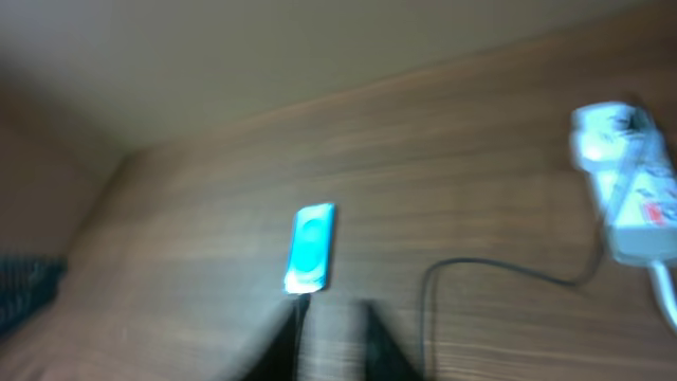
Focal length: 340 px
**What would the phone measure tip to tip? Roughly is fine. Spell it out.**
Fourteen centimetres.

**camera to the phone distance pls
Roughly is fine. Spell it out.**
Fifty-six centimetres.

